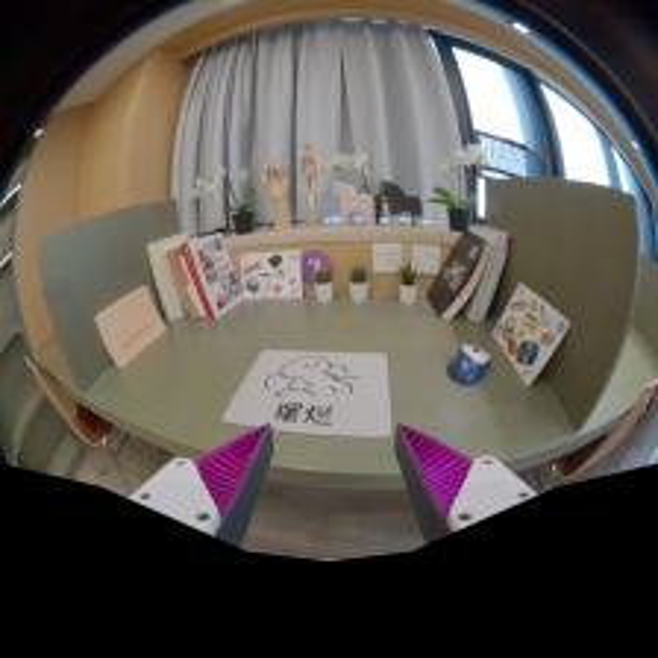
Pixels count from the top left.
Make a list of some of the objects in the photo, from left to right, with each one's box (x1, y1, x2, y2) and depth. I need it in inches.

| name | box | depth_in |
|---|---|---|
| pink notebook | [94, 285, 164, 367] | 21.3 |
| book | [147, 235, 188, 320] | 26.7 |
| book | [167, 244, 200, 320] | 25.5 |
| book | [182, 241, 214, 317] | 25.5 |
| book | [188, 232, 244, 317] | 28.4 |
| white potted orchid | [191, 164, 256, 235] | 30.6 |
| sticker-covered white card | [223, 350, 391, 438] | 16.5 |
| book | [241, 250, 303, 300] | 31.5 |
| wooden hand model | [261, 162, 291, 229] | 28.3 |
| wooden mannequin figure | [300, 141, 326, 226] | 31.1 |
| purple round disc | [303, 250, 335, 285] | 30.4 |
| small potted succulent | [314, 267, 332, 303] | 29.6 |
| pink horse figurine | [332, 182, 376, 226] | 29.5 |
| small potted succulent | [350, 267, 367, 303] | 29.0 |
| black horse figurine | [382, 182, 423, 217] | 28.5 |
| small potted succulent | [400, 264, 417, 306] | 27.7 |
| book | [426, 232, 488, 320] | 24.5 |
| white potted orchid | [429, 144, 488, 232] | 26.3 |
| book | [464, 226, 508, 320] | 22.9 |
| sticker-covered white card | [494, 285, 570, 385] | 16.3 |

